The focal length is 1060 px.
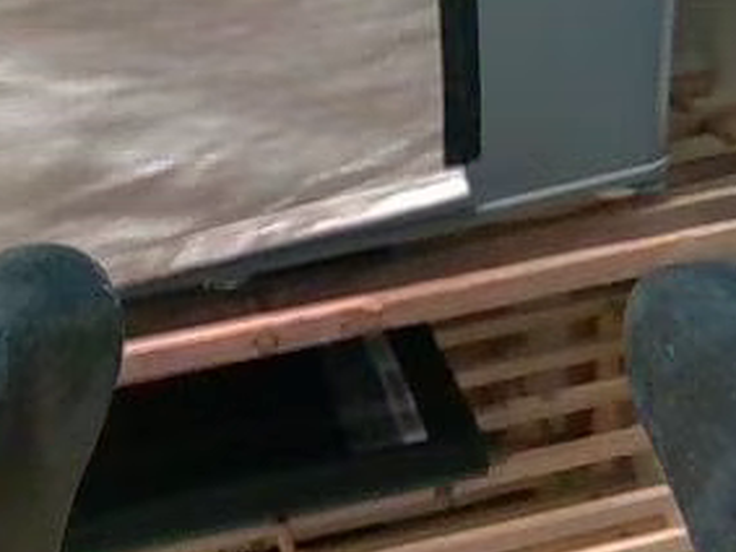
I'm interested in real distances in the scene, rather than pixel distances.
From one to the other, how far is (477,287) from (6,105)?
20.0 centimetres

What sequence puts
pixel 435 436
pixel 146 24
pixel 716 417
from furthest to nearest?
pixel 435 436 > pixel 146 24 > pixel 716 417

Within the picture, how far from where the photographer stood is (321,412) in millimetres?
602

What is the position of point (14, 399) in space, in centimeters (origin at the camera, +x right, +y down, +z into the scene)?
(-2.5, 0.9, 7.2)

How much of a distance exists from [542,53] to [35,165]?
0.638 ft

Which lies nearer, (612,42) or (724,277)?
(724,277)

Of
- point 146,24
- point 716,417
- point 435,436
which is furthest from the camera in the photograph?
point 435,436

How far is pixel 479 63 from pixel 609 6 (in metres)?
0.056

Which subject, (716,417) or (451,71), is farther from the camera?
(451,71)

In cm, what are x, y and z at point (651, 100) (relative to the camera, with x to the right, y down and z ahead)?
(11.5, -7.2, 44.1)

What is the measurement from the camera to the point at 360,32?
0.376 m

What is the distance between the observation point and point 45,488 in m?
0.082

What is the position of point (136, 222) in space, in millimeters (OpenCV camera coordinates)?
(-87, -19, 388)

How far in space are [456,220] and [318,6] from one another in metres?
0.112

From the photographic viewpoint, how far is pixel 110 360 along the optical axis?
0.335 ft

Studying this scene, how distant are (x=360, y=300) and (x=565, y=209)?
0.323 ft

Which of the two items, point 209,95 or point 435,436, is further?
point 435,436

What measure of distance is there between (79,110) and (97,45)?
0.082 feet

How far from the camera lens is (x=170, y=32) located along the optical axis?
1.164 feet

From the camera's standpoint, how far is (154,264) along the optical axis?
40.0 centimetres

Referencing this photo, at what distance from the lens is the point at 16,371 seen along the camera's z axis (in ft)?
0.243

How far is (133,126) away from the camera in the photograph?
369 millimetres

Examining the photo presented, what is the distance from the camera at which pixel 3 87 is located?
0.350 metres
